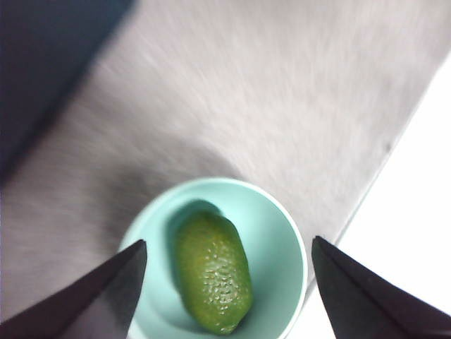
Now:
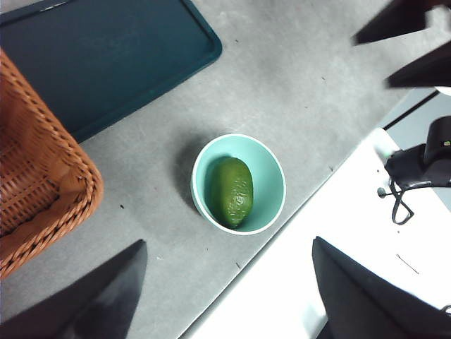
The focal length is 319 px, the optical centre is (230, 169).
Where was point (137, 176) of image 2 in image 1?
[45, 285]
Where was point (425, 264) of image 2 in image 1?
out of view
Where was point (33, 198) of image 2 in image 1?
out of view
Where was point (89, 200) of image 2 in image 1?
out of view
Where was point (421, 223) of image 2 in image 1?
out of view
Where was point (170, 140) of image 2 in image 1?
[86, 202]
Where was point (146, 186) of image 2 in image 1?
hidden
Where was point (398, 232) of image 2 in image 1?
out of view
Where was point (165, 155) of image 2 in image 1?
[85, 230]
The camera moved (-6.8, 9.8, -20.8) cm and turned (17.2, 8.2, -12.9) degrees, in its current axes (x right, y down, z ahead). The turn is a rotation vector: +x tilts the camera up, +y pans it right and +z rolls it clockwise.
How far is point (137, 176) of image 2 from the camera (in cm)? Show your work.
Match in image 1: (45, 285)
Lens distortion: small
Corrected for the turn = (45, 285) rotated by (-17.2, -8.2, 12.9) degrees = (-102, 365)
Parallax in x = -102 - 137 = -239 px
Pixels from centre = -102 - 230 = -332 px
Depth = (focal length × move right - pixels from centre × move ahead) / parallax = (319 × (-6.8) - (-332) × (-20.8)) / (-239) = (-2169.2 - 6905.6) / (-239) = -9074.8 / (-239) = 38.0 cm
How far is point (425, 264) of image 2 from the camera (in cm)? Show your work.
Match in image 1: out of view, so can't triangulate
Depth ≈ 53.5 cm
